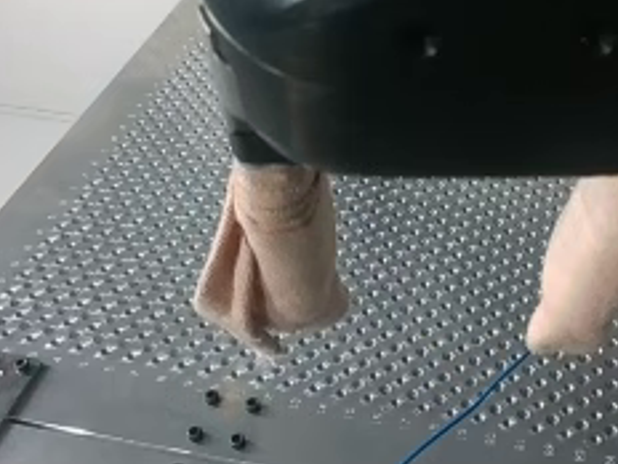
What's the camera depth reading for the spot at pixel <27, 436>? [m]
0.569
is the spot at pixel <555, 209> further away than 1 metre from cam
no
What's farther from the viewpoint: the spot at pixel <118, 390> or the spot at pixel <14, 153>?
spot at pixel <14, 153>
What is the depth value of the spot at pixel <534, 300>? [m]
0.632
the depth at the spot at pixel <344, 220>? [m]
0.717
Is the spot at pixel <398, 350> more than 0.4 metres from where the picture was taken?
yes
